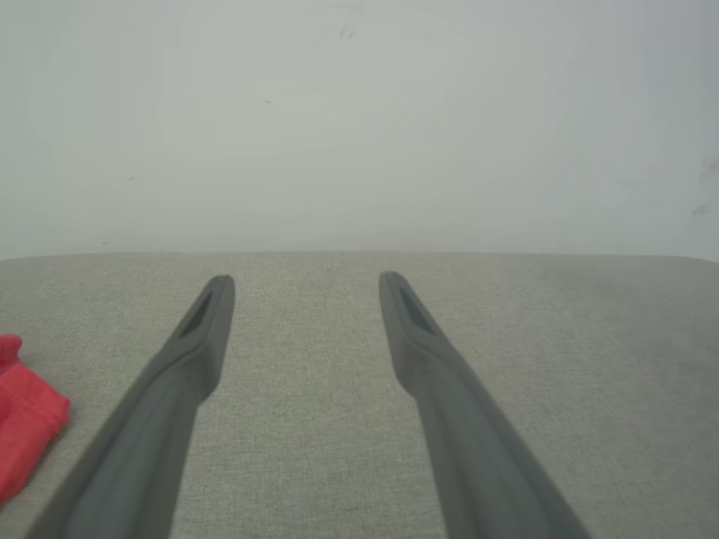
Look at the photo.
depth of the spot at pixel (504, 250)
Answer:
It's roughly 28.0 inches from the lens.
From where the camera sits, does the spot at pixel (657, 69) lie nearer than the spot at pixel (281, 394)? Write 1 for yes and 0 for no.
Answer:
0
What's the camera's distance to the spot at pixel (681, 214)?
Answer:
Its depth is about 29.6 inches.
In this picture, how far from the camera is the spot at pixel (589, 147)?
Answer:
It's roughly 25.2 inches from the lens.
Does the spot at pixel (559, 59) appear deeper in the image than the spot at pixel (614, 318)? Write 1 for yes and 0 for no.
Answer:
1
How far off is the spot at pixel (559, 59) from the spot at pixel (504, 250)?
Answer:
Looks like 12.6 inches.
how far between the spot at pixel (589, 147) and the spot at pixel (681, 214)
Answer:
Around 11.3 inches, point to point.
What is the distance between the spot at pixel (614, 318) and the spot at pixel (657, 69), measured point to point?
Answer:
Roughly 18.7 inches.
